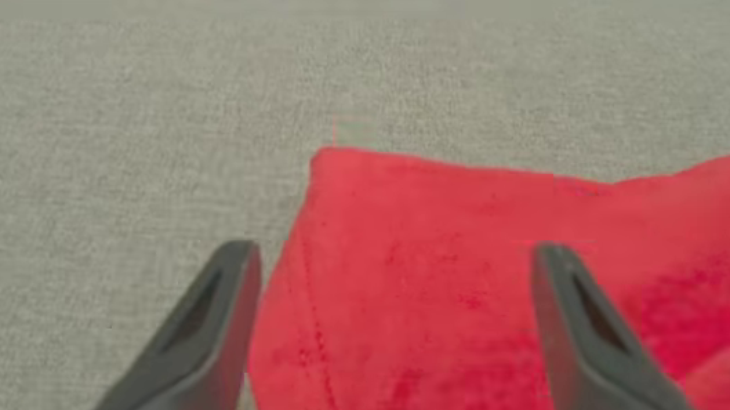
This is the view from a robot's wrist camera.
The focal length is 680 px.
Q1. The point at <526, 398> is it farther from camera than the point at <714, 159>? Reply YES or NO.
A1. NO

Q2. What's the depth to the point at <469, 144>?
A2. 25.0 centimetres

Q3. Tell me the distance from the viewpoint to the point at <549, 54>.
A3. 30.0 centimetres

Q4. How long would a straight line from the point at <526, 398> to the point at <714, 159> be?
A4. 13.2 centimetres

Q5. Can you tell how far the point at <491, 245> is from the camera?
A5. 18.9 centimetres

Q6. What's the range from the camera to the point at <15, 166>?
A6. 23.6 centimetres

